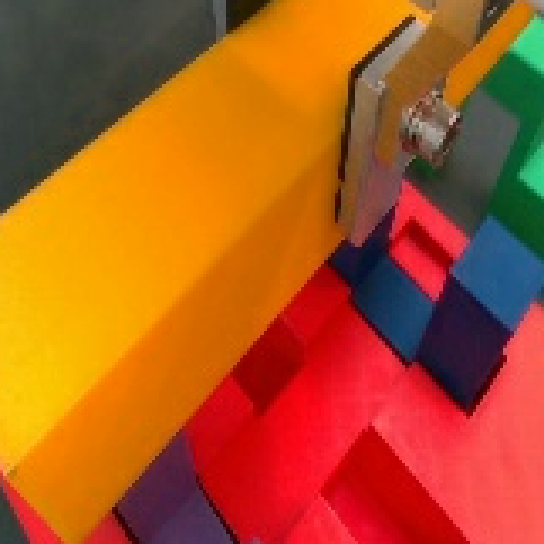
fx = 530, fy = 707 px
What distance separates the spot at (322, 542) from the camera?
[a] 22.0 centimeters
[b] 74.5 centimeters
[c] 11.9 centimeters
[d] 40.5 centimeters
a
How much further away from here is the spot at (244, 28) than the spot at (123, 342)?
[a] 2.2 centimeters
[b] 4.3 centimeters
b
distance from camera to the spot at (302, 454)?
[a] 129.6 centimeters
[b] 42.7 centimeters
[c] 74.4 centimeters
[d] 24.5 centimeters
d
The spot at (244, 28) and the spot at (322, 542): distance?
[a] 24.3 centimeters
[b] 15.6 centimeters
[c] 37.9 centimeters
b
Depth of the spot at (417, 28) from the viewer?
[a] 24.8 centimeters
[b] 12.4 centimeters
b
